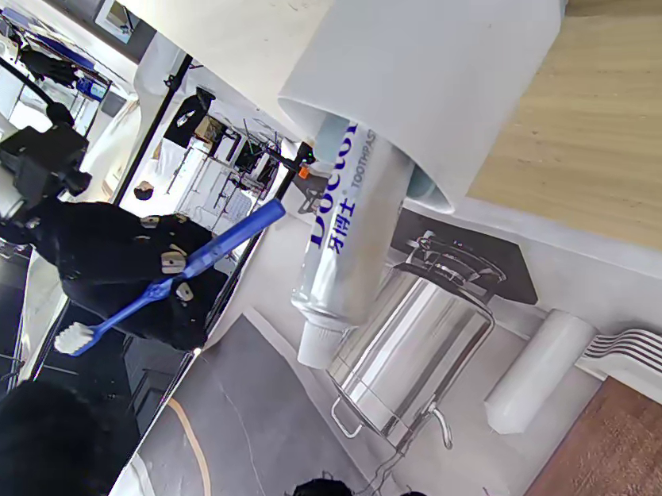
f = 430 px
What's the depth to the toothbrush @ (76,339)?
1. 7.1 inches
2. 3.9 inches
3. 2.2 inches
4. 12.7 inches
4. 12.7 inches

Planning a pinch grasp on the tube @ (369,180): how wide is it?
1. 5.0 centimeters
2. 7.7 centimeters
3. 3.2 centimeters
3. 3.2 centimeters

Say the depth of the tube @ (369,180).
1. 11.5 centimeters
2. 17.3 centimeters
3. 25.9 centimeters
2. 17.3 centimeters

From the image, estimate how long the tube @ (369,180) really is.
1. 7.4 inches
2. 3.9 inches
2. 3.9 inches

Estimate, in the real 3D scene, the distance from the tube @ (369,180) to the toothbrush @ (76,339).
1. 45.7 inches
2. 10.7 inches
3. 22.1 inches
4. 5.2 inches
2. 10.7 inches

